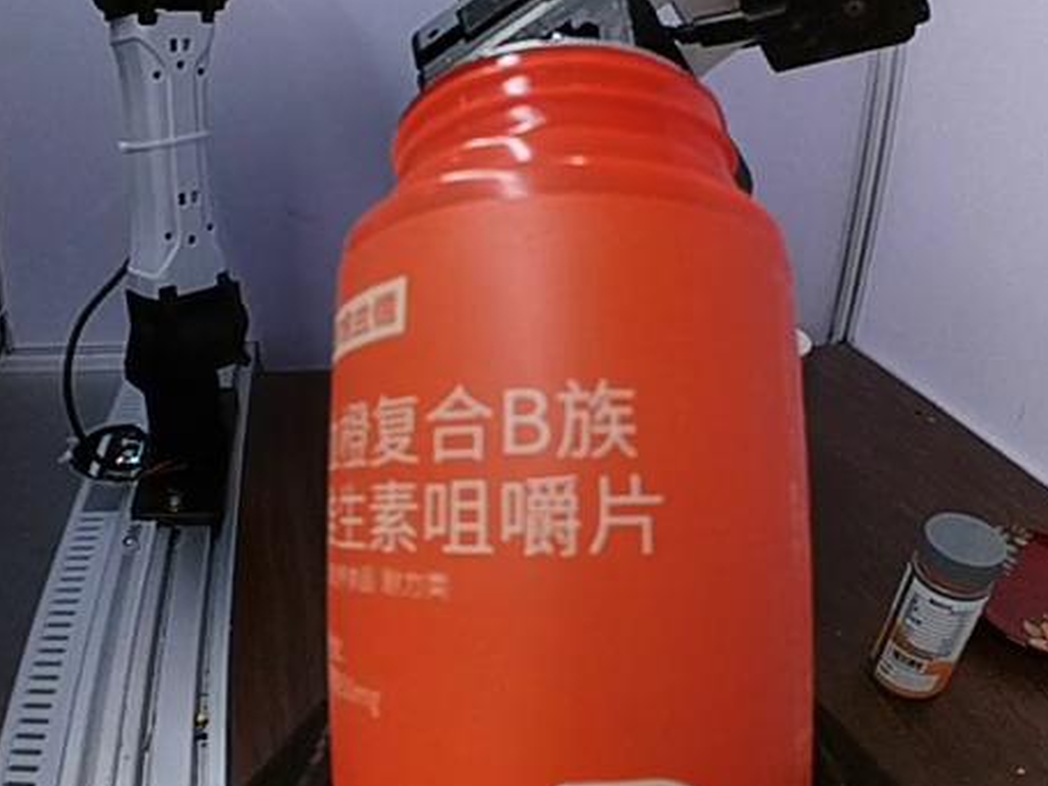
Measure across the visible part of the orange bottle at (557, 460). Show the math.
Physical size ≈ 4.7 cm
Edges: (330, 460), (805, 460)
Size in pixels = 805 − 330 = 475 px
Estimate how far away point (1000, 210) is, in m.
0.732
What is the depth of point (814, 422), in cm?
74.0
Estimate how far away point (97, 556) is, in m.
0.445
